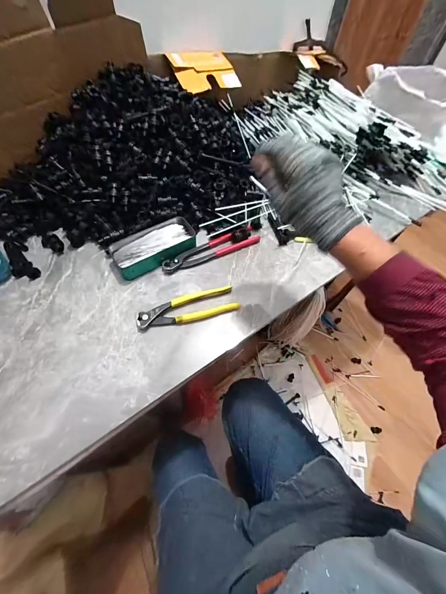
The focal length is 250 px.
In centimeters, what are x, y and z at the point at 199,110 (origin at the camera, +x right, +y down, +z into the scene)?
(-5.1, -41.2, 55.3)

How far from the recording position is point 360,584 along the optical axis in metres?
0.177

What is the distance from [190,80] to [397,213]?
57.4 cm

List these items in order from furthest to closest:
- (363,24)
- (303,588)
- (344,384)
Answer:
(363,24), (344,384), (303,588)

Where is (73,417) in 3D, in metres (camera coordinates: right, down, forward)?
(-0.204, 0.164, 0.340)

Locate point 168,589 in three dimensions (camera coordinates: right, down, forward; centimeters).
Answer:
(-8.7, 46.8, 40.0)

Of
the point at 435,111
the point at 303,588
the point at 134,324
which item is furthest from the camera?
the point at 435,111

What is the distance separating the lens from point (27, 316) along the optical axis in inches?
16.36

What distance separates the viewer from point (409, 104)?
78.9cm

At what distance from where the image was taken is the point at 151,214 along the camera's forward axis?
18.89 inches

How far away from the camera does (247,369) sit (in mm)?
1147

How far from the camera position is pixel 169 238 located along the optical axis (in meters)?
0.493

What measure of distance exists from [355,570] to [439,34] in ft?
7.166

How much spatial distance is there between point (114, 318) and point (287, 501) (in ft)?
1.418

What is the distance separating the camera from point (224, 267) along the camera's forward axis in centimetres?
47.8

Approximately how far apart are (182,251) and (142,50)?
46.4cm

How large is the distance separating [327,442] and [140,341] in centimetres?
97.2

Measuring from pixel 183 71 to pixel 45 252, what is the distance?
522 millimetres

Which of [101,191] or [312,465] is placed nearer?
[312,465]

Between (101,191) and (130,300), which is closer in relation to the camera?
(130,300)

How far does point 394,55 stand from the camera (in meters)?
1.389

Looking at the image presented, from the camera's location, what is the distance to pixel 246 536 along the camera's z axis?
0.437 m

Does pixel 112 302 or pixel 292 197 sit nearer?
pixel 292 197
